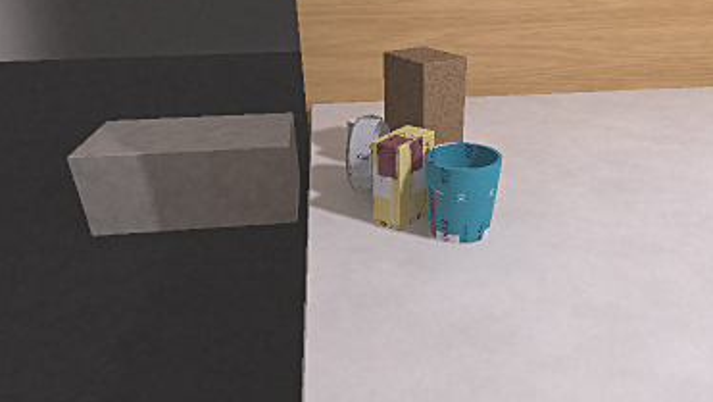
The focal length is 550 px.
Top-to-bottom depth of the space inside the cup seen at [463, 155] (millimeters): 80 mm
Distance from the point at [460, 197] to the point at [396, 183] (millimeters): 69 mm
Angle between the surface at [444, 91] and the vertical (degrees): 0 degrees
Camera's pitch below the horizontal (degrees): 25 degrees
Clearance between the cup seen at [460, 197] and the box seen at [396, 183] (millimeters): 11 mm
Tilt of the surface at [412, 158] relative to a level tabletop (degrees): 90 degrees
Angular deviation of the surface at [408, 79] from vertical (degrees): 0 degrees
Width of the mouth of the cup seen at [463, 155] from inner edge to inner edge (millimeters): 69 mm
